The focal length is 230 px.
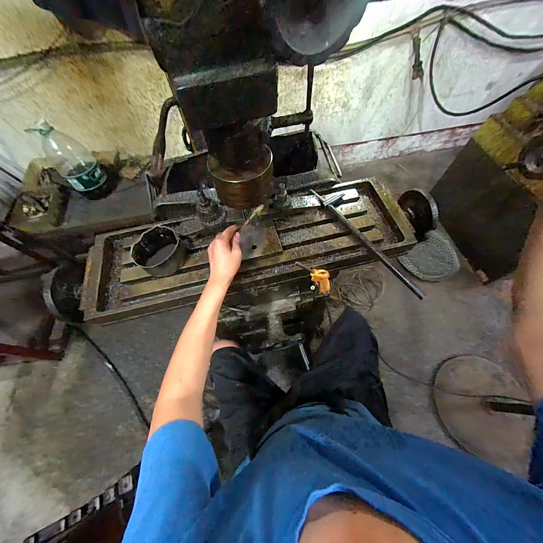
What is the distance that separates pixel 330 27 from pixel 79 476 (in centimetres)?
197.0

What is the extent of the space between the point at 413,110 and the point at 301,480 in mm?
2222

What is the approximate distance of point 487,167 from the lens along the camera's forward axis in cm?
127.7

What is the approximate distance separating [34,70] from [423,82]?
2119mm

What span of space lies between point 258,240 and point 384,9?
1.444 m

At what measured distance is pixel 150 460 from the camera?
0.838 ft

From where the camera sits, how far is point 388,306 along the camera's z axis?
4.986 feet

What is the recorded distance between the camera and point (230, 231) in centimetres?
47.3

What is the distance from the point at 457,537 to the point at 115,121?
1905 mm

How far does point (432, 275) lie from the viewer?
1502 millimetres

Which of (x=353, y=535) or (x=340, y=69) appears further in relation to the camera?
(x=340, y=69)

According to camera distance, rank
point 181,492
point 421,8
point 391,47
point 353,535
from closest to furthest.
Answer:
1. point 353,535
2. point 181,492
3. point 421,8
4. point 391,47

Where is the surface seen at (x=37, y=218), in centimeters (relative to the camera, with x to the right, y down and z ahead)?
(-124.5, -28.2, 122.2)

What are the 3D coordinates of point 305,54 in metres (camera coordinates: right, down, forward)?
(0.036, -0.231, 0.245)

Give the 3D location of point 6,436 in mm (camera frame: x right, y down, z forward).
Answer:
(-1364, 852, 1183)

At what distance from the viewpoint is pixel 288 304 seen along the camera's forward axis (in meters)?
0.677

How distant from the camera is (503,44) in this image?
4.323 feet

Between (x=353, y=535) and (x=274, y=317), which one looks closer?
(x=353, y=535)

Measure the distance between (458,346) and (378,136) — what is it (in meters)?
1.568

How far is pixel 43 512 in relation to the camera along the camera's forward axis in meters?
1.130

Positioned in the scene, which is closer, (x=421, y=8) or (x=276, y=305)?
(x=276, y=305)

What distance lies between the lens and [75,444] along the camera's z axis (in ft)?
4.121

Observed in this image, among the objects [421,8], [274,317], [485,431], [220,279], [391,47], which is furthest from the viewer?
[391,47]
